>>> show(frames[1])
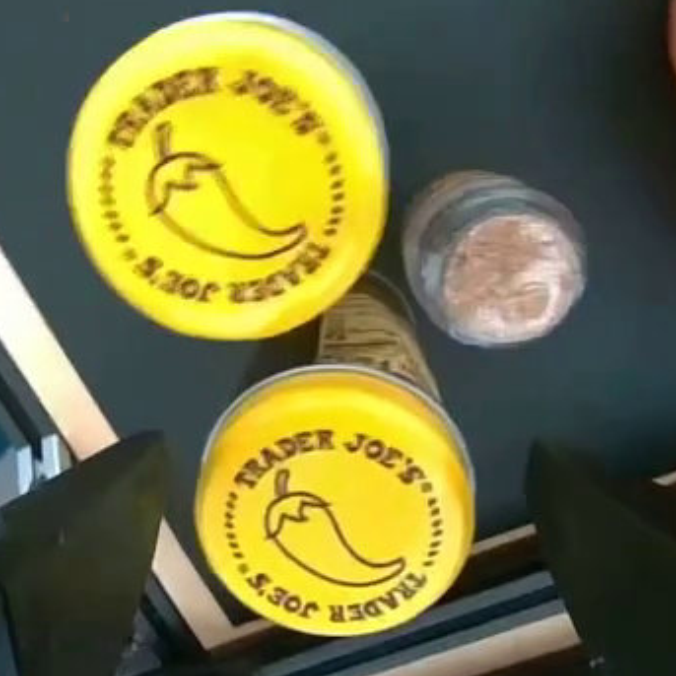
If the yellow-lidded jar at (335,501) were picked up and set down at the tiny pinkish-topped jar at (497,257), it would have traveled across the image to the right.
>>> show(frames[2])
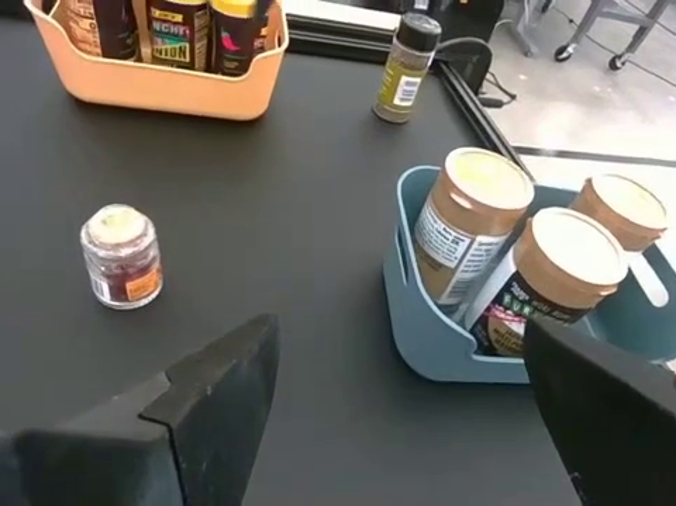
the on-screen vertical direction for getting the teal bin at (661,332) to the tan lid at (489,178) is up
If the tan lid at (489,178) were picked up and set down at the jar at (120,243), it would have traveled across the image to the left.
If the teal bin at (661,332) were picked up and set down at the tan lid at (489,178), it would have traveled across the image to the left.
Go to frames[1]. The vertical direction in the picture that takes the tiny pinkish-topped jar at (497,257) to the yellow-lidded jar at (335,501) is down.
